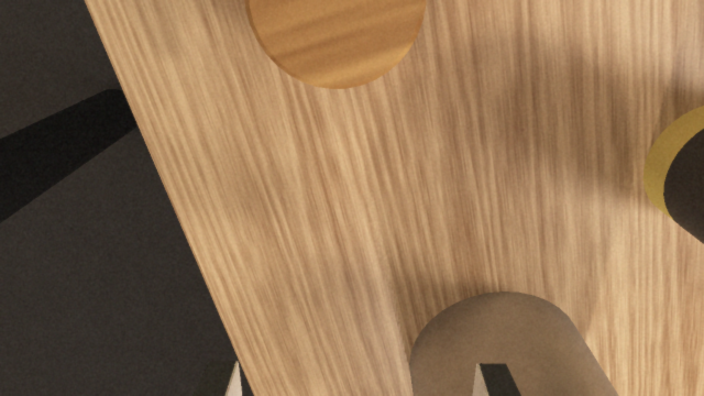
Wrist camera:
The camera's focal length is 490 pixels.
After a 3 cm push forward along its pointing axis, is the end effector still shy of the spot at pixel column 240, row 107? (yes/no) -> yes
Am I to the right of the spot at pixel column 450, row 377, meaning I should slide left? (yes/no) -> no
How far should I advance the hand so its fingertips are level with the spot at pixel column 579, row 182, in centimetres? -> The spot at pixel column 579, row 182 is 8.0 cm ahead.
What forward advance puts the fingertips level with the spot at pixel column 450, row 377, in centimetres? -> Around 4.1 cm forward.
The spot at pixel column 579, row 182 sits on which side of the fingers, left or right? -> From what I can see, right.
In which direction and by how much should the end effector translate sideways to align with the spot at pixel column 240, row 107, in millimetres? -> Just about 47 mm to the left.
